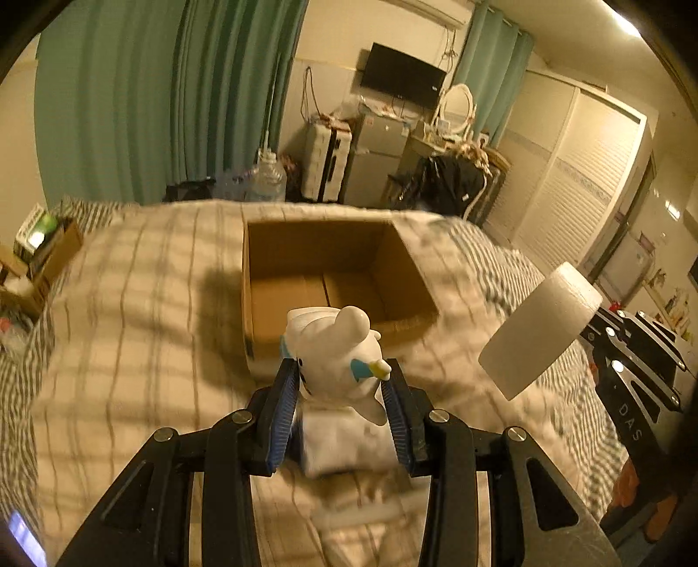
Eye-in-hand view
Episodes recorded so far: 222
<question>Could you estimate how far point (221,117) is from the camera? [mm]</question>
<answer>~1639mm</answer>
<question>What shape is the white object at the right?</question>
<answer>The white object at the right is shaped like a cylinder.</answer>
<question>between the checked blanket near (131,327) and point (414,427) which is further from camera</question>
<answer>the checked blanket near (131,327)</answer>
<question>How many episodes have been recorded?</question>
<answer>222 episodes</answer>
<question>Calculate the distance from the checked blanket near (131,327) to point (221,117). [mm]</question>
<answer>~2157mm</answer>
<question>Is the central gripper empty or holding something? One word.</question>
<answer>Holding</answer>
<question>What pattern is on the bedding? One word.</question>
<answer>Checked</answer>
